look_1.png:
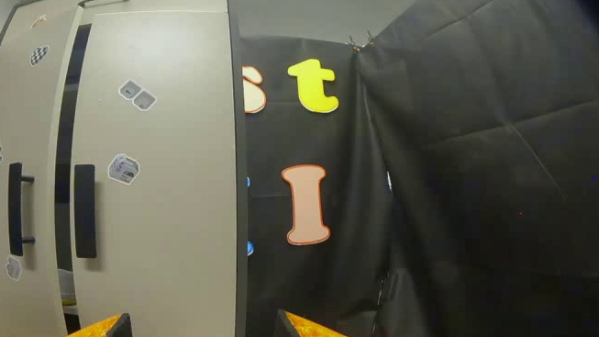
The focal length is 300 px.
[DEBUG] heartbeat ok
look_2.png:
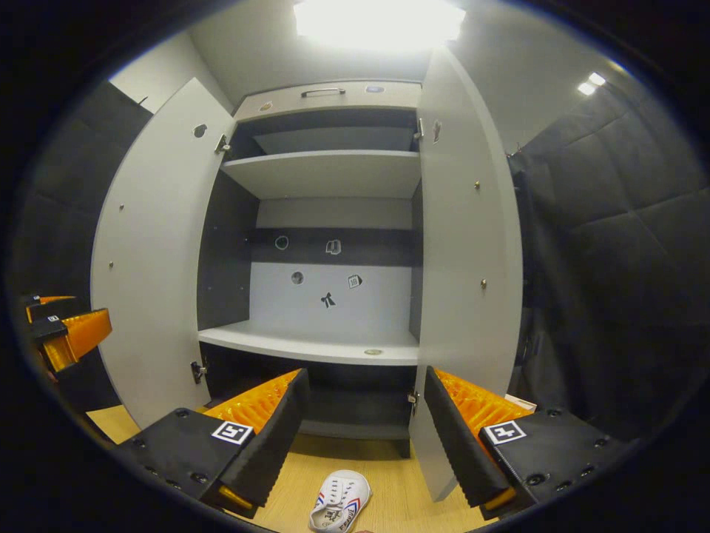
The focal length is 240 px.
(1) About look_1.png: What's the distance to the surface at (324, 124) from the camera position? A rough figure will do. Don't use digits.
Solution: One hundred thirteen centimetres.
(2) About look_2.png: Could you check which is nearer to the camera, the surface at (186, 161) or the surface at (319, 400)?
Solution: The surface at (186, 161).
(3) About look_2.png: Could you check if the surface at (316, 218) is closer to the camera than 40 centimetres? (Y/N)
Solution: N.
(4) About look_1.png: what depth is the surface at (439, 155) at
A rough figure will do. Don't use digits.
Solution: Eighty-one centimetres.
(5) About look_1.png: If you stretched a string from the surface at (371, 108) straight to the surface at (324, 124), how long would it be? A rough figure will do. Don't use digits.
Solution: Twenty-two centimetres.
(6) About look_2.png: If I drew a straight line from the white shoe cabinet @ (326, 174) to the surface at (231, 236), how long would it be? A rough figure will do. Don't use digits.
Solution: Thirty centimetres.
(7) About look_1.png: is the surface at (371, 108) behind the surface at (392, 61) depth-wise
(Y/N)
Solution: Y.
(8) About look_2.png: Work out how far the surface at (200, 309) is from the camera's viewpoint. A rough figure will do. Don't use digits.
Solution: Forty-five centimetres.
